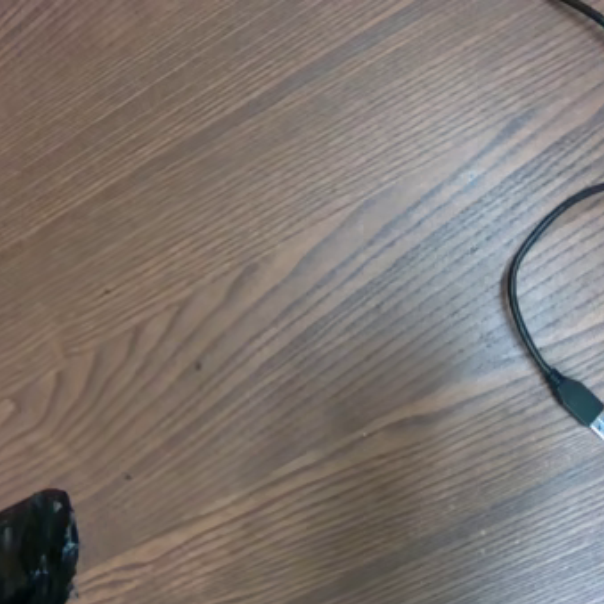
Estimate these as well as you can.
> how much left or right till im lined up with the small plug at x=574, y=398
Use mm.
Right 118 mm
> If the end effector travels 100 mm straight along where it's pointed, does it stop short of the small plug at x=574, y=398? Reply YES or NO.
YES
